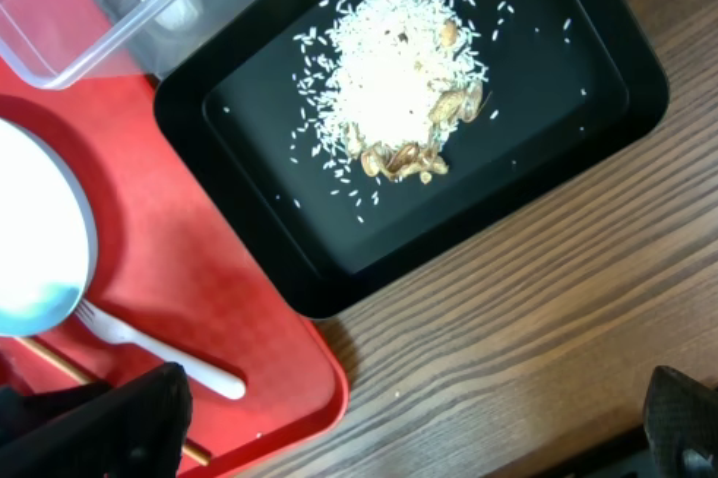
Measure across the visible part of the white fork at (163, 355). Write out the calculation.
Real span ≈ 15.5 cm
Endpoints: (75, 311), (242, 395)
Span in the image = √((242 − 75)² + (395 − 311)²) = 187 px
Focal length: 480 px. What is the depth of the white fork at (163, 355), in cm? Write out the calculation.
Depth = focal length × real span / span in the image = 480 × 15.5 / 187 = 39.8 cm
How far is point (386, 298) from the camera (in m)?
0.355
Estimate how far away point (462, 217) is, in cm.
32.5
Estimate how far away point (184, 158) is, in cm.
30.7
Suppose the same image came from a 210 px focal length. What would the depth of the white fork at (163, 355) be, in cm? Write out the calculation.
Depth = focal length × real span / span in the image = 210 × 15.5 / 187 = 17.4 cm
